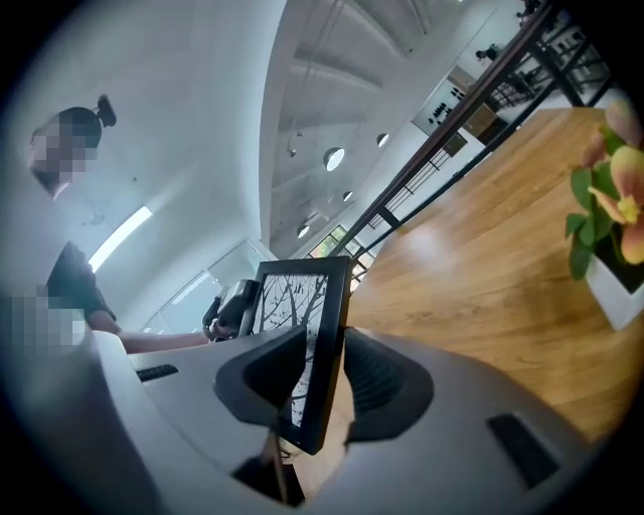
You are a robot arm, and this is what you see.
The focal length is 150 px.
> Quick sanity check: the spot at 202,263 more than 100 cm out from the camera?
yes
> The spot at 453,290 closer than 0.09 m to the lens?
no
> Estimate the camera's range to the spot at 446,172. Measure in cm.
roughly 361.9 cm
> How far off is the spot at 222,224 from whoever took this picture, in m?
roughly 2.523 m
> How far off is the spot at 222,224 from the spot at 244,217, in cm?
roughly 42.3 cm
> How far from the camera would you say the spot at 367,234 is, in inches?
roughly 243.9 in
